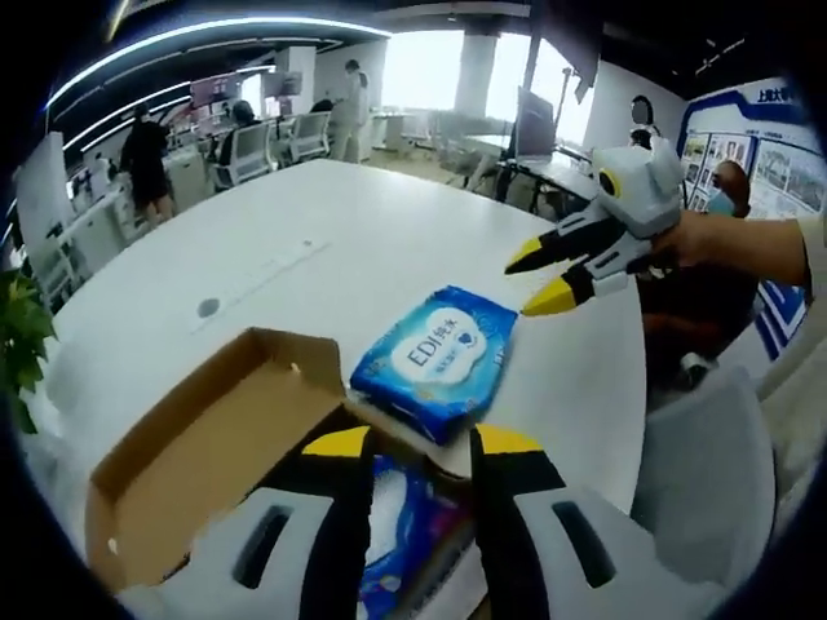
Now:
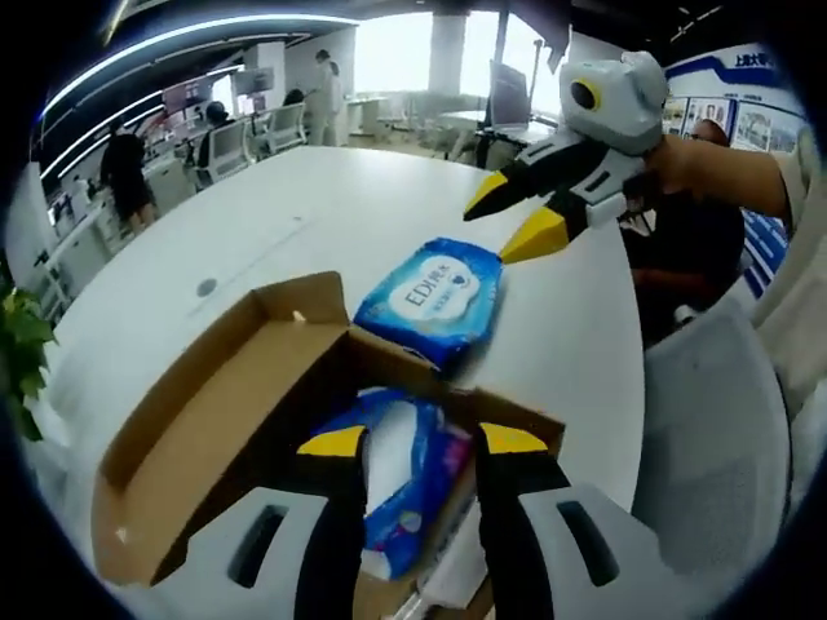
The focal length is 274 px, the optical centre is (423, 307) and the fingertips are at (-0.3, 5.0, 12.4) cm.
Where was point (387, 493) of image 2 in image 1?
[371, 557]
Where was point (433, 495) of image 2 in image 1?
[415, 561]
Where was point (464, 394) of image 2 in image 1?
[454, 480]
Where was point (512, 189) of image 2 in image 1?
[544, 253]
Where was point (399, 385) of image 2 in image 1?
[392, 454]
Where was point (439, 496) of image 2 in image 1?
[422, 560]
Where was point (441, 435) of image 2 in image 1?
[429, 506]
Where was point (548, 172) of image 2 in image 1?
[576, 241]
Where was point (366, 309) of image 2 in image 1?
[366, 364]
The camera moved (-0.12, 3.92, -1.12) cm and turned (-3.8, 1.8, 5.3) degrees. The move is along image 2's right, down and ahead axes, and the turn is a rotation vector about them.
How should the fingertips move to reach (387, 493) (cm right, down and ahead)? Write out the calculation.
In image 1: (371, 557)
Lens distortion: too large to triangulate
Depth ≈ 13.3 cm
Right of the camera ≈ -2.1 cm
Down from the camera ≈ 10.9 cm
Offset = (right, down, depth) − fingertips = (-2.1, 10.9, 13.3) − (-0.3, 5.0, 12.4) = (-1.8, 5.9, 0.9) cm
If I closed now, would that point be between the fingertips? no
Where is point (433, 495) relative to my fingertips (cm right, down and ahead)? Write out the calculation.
In image 1: (415, 561)
Lens distortion: too large to triangulate
Depth ≈ 14.3 cm
Right of the camera ≈ 0.6 cm
Down from the camera ≈ 11.8 cm
Offset = (right, down, depth) − fingertips = (0.6, 11.8, 14.3) − (-0.3, 5.0, 12.4) = (0.9, 6.8, 1.9) cm
If I closed now, would that point be between the fingertips? no
